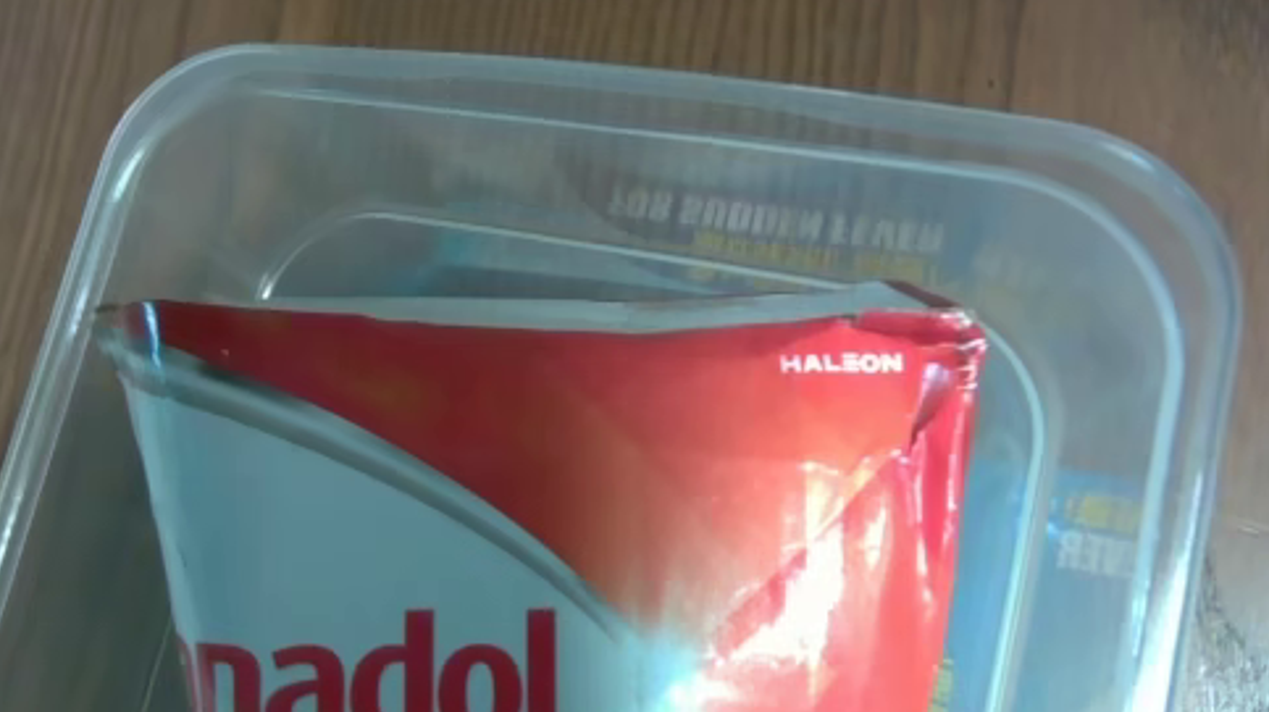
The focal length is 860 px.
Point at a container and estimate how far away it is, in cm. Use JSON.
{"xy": [839, 203], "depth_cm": 18.6}
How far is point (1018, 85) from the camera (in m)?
0.181
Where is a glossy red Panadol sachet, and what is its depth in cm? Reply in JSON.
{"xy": [558, 529], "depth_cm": 6.0}
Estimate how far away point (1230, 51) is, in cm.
17.2
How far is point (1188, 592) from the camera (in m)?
0.160
